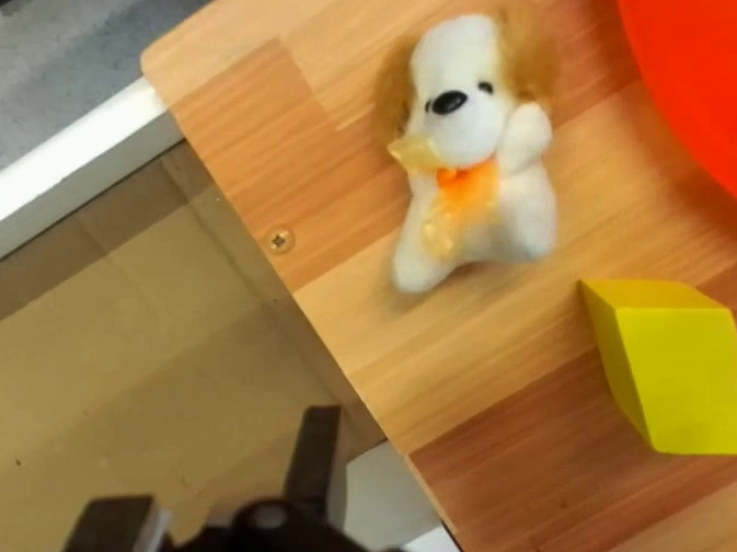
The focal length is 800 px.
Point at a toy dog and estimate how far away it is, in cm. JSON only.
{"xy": [468, 146], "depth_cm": 18.5}
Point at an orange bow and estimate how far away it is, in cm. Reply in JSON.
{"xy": [465, 192], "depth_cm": 19.3}
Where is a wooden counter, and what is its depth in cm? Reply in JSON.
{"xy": [495, 409], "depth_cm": 23.8}
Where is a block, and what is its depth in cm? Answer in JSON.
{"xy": [698, 380], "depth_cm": 16.0}
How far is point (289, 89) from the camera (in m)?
0.22
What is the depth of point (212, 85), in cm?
21.9
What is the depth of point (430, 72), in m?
0.19
